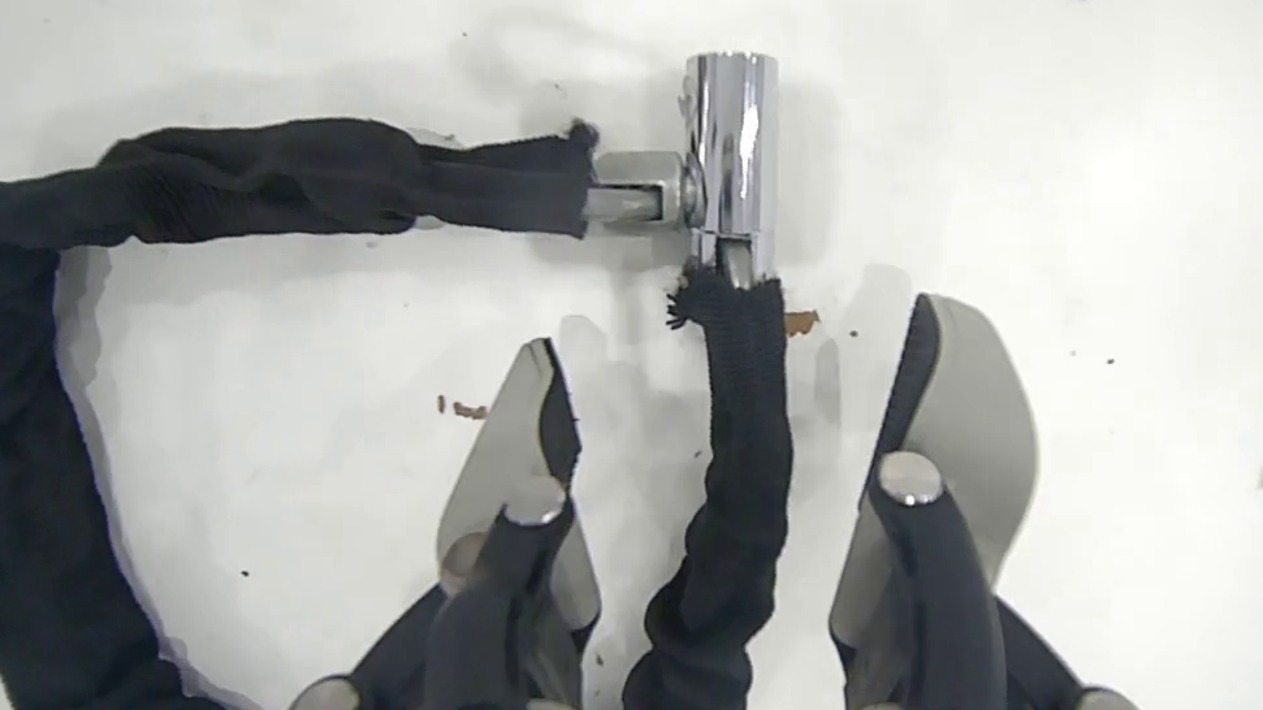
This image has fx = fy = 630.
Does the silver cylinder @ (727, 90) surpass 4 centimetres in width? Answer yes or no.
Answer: No.
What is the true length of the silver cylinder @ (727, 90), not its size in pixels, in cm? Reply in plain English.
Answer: I'd guess 4.0 centimetres.
